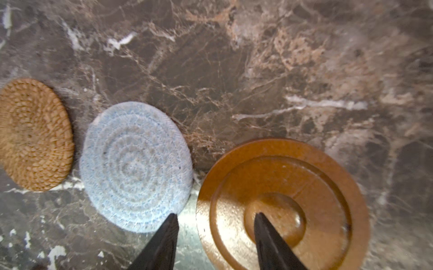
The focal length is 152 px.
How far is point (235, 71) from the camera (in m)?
0.108
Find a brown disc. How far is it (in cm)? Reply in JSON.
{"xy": [305, 177], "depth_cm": 9.7}
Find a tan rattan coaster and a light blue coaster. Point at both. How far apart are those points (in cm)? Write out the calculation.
Tan rattan coaster: pixel (35, 136), depth ≈ 15.0 cm
Light blue coaster: pixel (136, 165), depth ≈ 12.7 cm
Offset across the image ≈ 11.5 cm
Depth offset = 15.0 − 12.7 = 2.3 cm
Distance = √(offset across the image² + depth offset²) = √(11.5² + 2.3²) = 11.7 cm
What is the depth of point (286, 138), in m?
0.105
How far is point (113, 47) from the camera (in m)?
0.127
